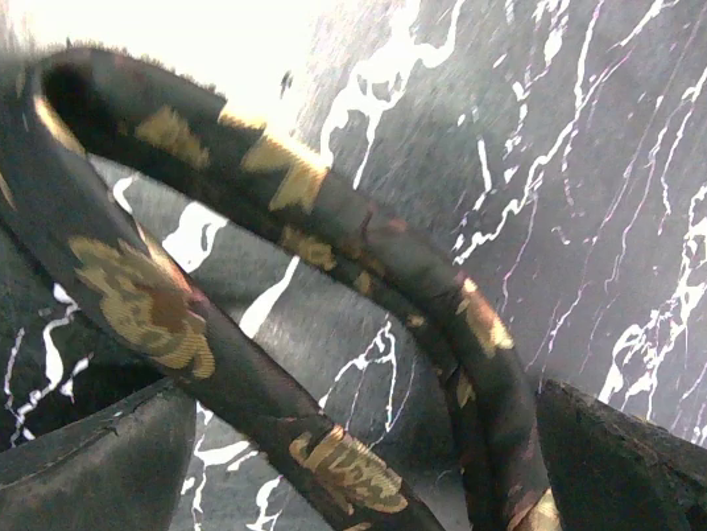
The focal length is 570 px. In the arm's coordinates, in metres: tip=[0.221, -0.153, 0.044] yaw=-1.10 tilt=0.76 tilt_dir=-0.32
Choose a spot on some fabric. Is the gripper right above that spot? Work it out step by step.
Fabric: at (98, 105)
Spot straight below the gripper: (311, 352)
Gap right in the picture ≈ -0.051 m
Gap up in the picture ≈ 0.070 m
Picture right, in the arm's axes = (cos(yaw), sin(yaw)) = (cos(-1.10), sin(-1.10)) = (0.454, -0.891)
Picture up, in the arm's axes = (-sin(yaw), cos(yaw)) = (0.891, 0.454)
Move = gap right · picture right + gap up · picture up = -0.051 · (0.454, -0.891) + 0.070 · (0.891, 0.454) = (0.039, 0.077) m
Target = tip + move = (0.221, -0.153) + (0.039, 0.077) = (0.260, -0.076) m
Length of the move = √(0.039² + 0.077²) = 0.086 m
Lined up (within 0.02 m)? 0.086 ≥ 0.02, so no
